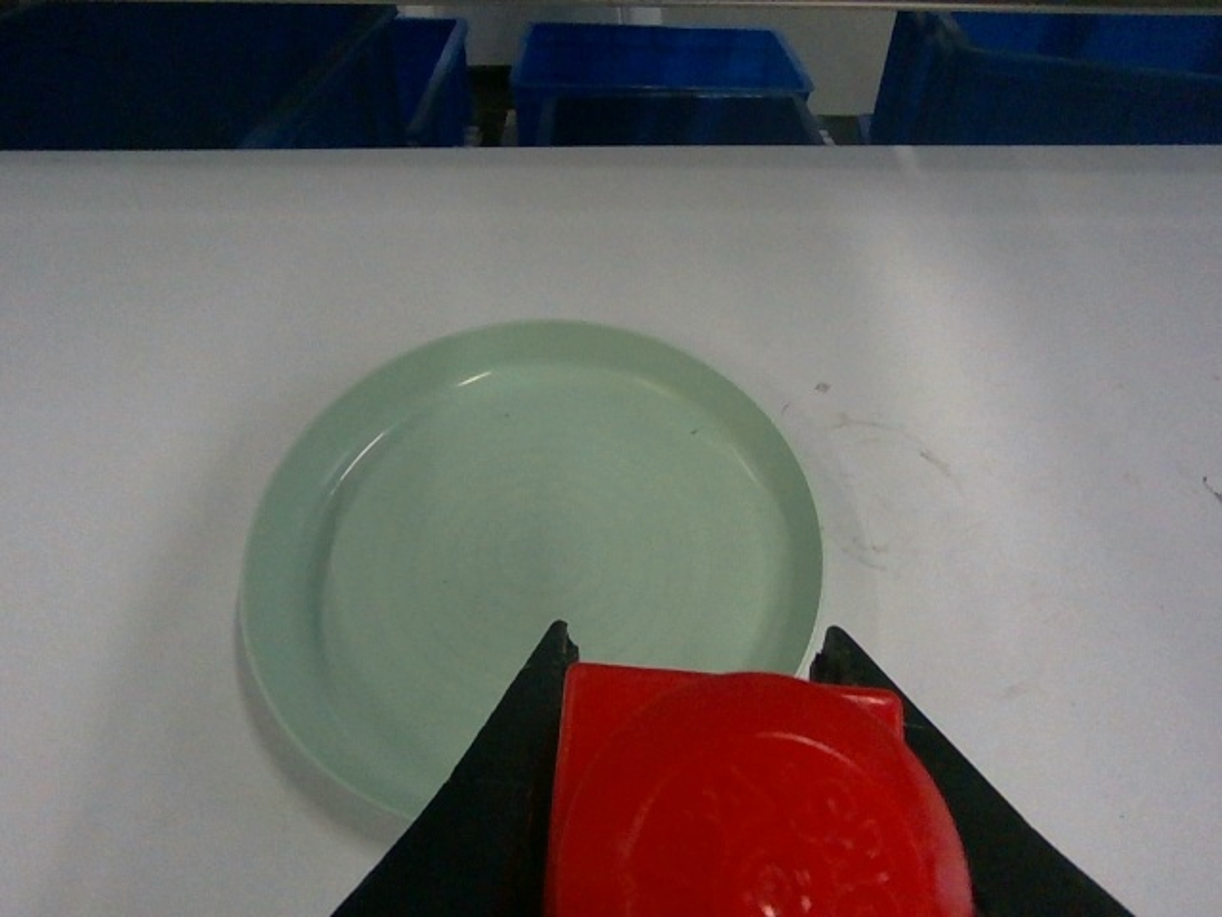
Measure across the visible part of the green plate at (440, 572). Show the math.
True span ≈ 18.5 cm
Opposite edges: (246, 647), (783, 442)
Apparent span = √((783 − 246)² + (647 − 442)²) = 575 px
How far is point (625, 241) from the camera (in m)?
0.364
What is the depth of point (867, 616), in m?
0.253
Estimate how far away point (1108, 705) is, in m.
0.239
